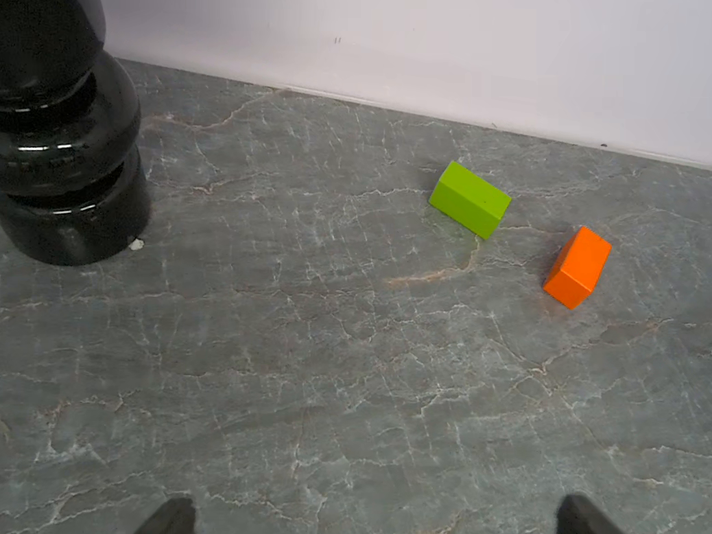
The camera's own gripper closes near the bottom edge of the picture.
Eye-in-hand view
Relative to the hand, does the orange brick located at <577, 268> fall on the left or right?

Right.

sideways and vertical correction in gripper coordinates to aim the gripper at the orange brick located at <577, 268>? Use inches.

6.7 inches to the right / 3.3 inches down.

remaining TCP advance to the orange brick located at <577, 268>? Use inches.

10.5 inches.

